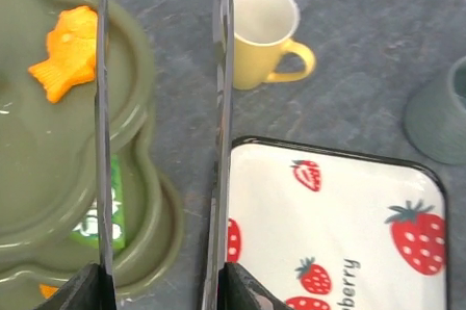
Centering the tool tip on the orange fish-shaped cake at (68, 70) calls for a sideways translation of 5.7 cm left.
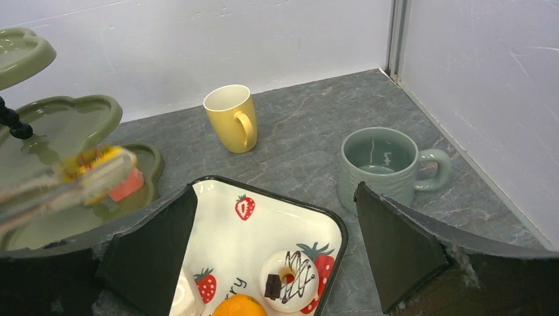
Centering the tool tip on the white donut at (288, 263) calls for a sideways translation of 1.3 cm right.
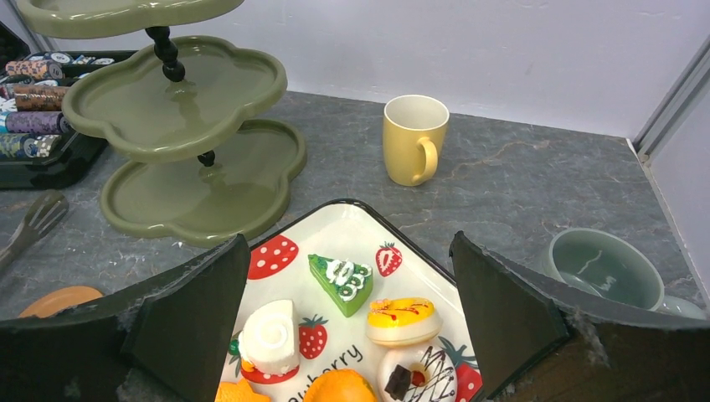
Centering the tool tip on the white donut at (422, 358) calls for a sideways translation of 6.0 cm right.
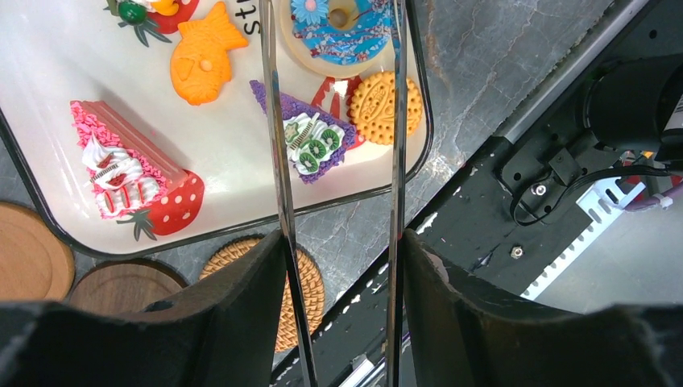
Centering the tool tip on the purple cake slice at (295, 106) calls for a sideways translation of 2.8 cm left.
